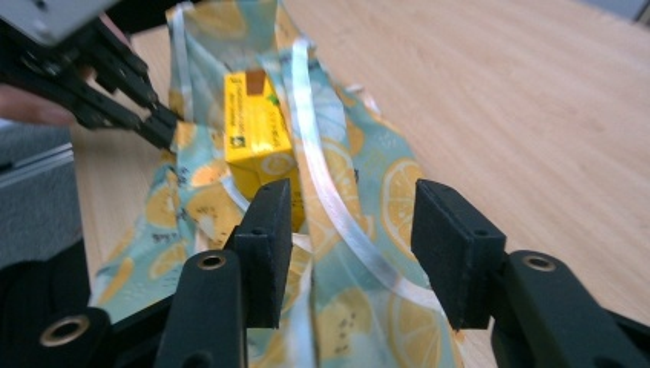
<question>I need to know: is the carton over 10 cm from the camera?</question>
<answer>yes</answer>
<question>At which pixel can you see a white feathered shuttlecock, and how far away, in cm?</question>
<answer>no white feathered shuttlecock visible</answer>
